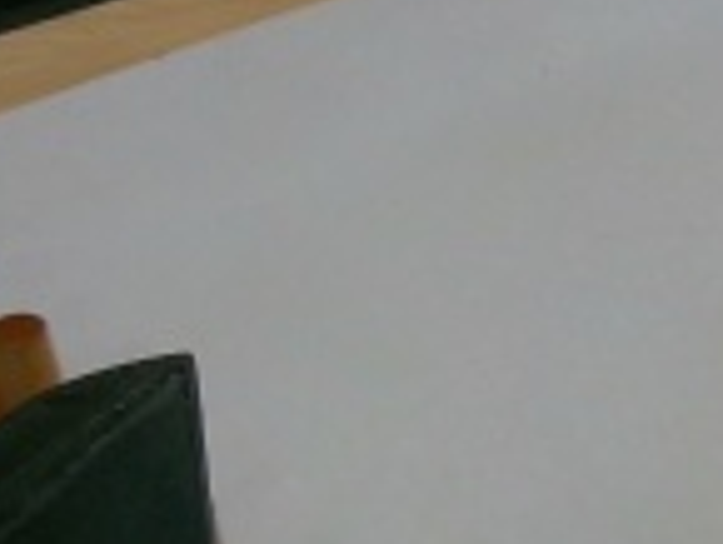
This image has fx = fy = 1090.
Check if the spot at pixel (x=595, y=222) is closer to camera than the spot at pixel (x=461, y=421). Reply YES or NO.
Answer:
NO
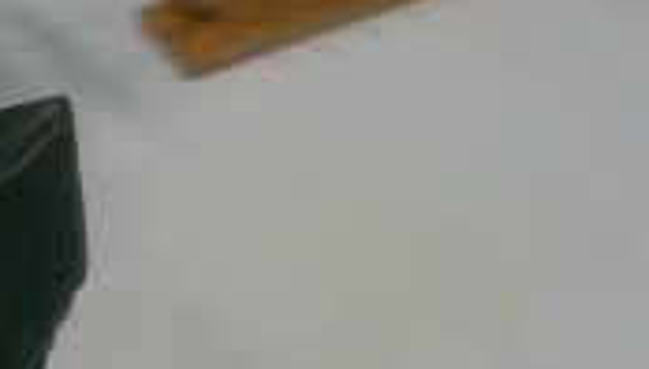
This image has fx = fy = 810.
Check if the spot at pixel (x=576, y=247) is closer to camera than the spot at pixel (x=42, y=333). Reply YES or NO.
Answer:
NO
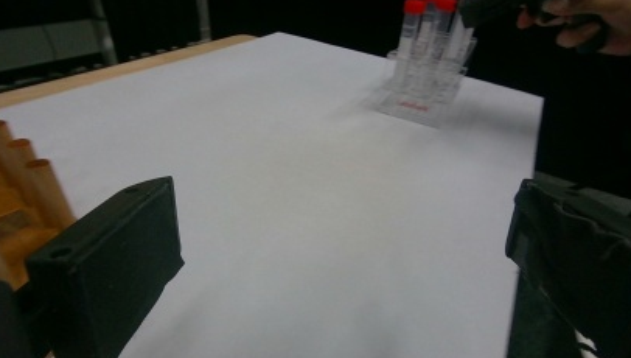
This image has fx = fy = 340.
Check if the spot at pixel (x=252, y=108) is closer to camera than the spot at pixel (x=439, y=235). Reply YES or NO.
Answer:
NO
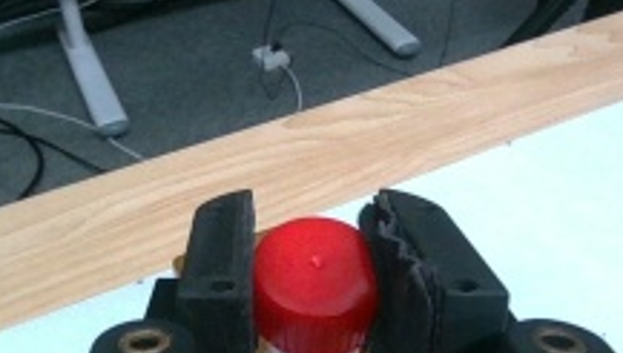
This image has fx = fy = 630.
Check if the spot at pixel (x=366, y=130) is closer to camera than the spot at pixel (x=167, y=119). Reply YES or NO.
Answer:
YES
